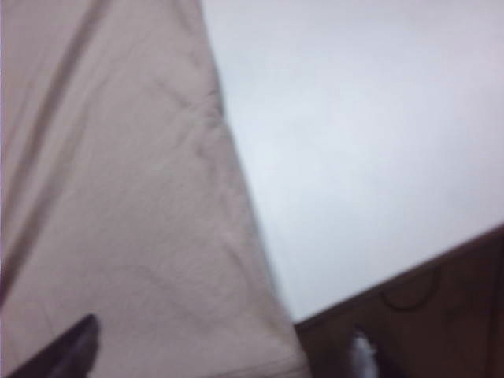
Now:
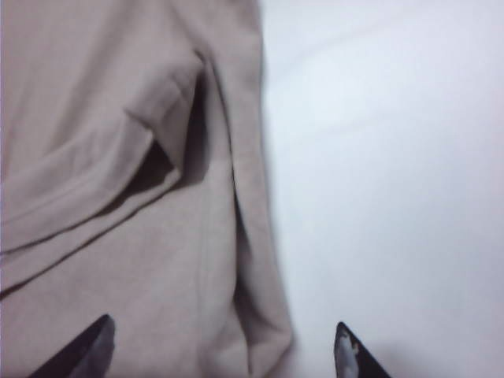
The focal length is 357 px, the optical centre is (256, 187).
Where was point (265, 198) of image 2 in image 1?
[198, 14]
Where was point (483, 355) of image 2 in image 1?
[299, 13]
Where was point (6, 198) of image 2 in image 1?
[20, 131]
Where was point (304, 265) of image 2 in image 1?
[221, 32]
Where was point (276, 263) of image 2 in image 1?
[207, 40]
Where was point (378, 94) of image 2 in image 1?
out of view
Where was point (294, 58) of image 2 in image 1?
out of view
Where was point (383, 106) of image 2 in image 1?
out of view
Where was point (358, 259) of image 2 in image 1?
[245, 14]
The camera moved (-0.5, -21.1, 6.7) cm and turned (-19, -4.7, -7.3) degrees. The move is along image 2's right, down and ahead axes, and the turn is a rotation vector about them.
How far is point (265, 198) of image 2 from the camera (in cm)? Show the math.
In image 1: (198, 14)
Lens distortion: small
Without the rotation = (198, 14) rotated by (19, 4.7, 7.3) degrees = (253, -172)
Disparity in y = -172 - 198 = -370 px
Pixels from centre = -172 - 187 = -359 px
Depth = (focal length * move down - pixels from centre * move ahead) / disparity = (357 * (-21.1) - (-359) * 6.7) / (-370) = (-7532.7 - (-2405.3)) / (-370) = -5127.4 / (-370) = 13.9 cm
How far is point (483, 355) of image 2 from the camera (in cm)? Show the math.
In image 1: (299, 13)
Lens distortion: small
Without the rotation = (299, 13) rotated by (19, 4.7, 7.3) degrees = (382, -163)
Disparity in y = -163 - 355 = -518 px
Pixels from centre = -163 - 187 = -350 px
Depth = (focal length * move down - pixels from centre * move ahead) / disparity = (357 * (-21.1) - (-350) * 6.7) / (-518) = (-7532.7 - (-2345)) / (-518) = -5187.7 / (-518) = 10.0 cm
